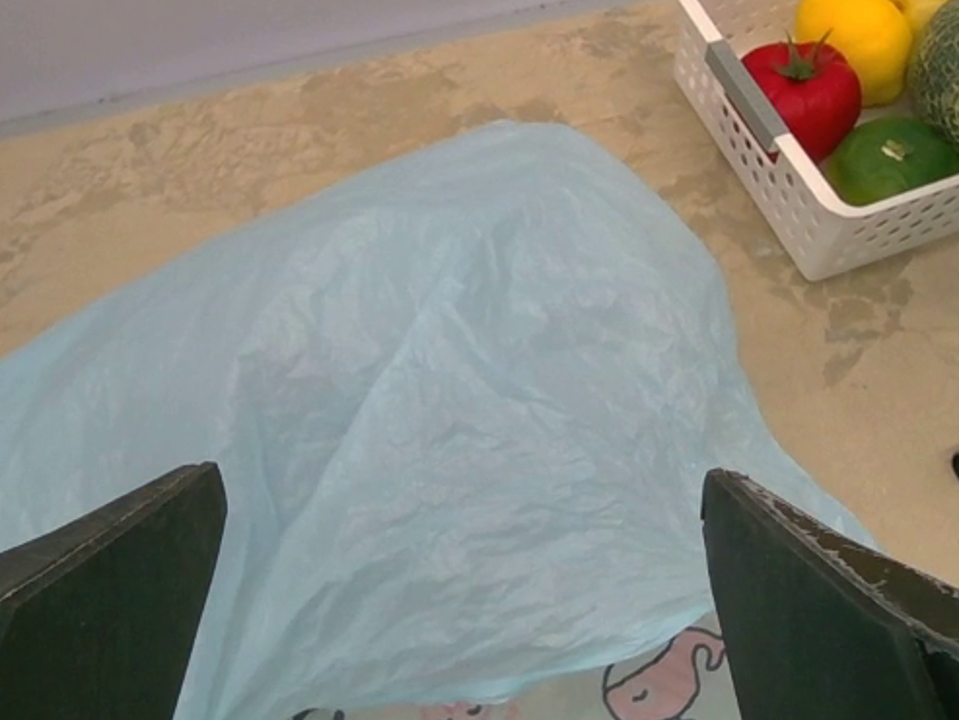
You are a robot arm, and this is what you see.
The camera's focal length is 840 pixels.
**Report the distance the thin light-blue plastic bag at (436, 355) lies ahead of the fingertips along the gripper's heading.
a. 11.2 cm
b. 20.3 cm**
a

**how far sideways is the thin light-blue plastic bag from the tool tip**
1.5 cm left

